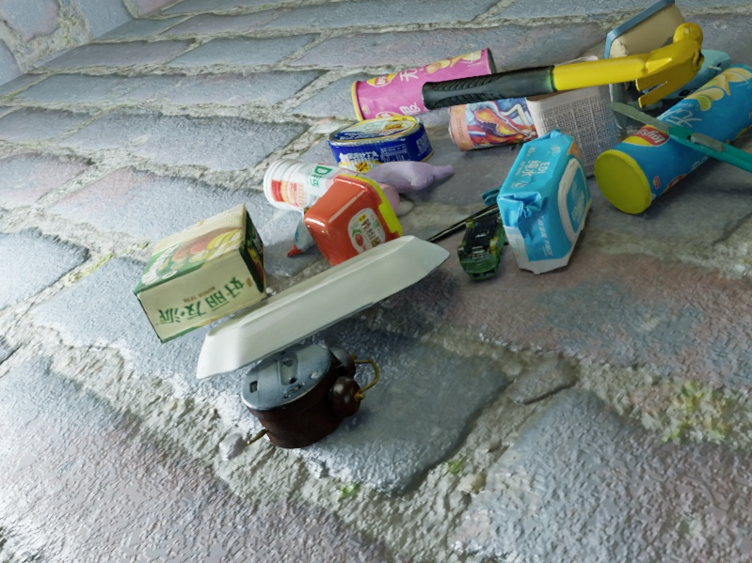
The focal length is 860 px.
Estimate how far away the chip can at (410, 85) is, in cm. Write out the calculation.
Opposite edges: (353, 106), (494, 70)
True span parallel to the image plane ~ 21.5 cm
Span in pixels = sqrt((494 - 353)**2 + (106 - 70)**2) = 146 px
Depth = focal length * true span / span in pixels = 860 * 21.5 / 146 = 126.6 cm
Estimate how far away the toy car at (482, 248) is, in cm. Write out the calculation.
Opposite edges: (495, 208), (473, 279)
True span parallel to the image plane ~ 7.6 cm
Span in pixels = sqrt((495 - 473)**2 + (279 - 208)**2) = 74 px
Depth = focal length * true span / span in pixels = 860 * 7.6 / 74 = 88.3 cm
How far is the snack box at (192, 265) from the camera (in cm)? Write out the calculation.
Opposite edges: (137, 300), (263, 242)
True span parallel to the image plane ~ 15.2 cm
Span in pixels = sqrt((263 - 137)**2 + (300 - 242)**2) = 139 px
Depth = focal length * true span / span in pixels = 860 * 15.2 / 139 = 94.0 cm
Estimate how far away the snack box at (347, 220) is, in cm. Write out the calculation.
Opposite edges: (311, 236), (385, 197)
True span parallel to the image plane ~ 9.2 cm
Span in pixels = sqrt((385 - 311)**2 + (236 - 197)**2) = 84 px
Depth = focal length * true span / span in pixels = 860 * 9.2 / 84 = 94.2 cm
